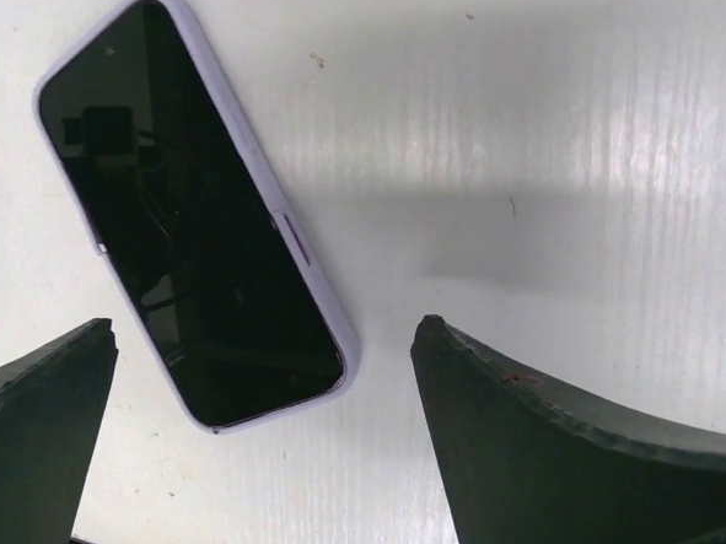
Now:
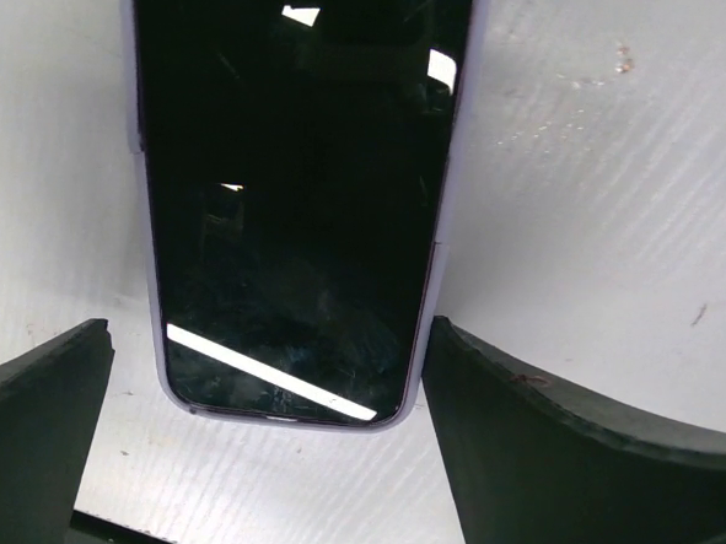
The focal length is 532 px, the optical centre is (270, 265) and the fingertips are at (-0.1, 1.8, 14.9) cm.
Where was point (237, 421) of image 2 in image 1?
[240, 431]
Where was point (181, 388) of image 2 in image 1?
[198, 413]
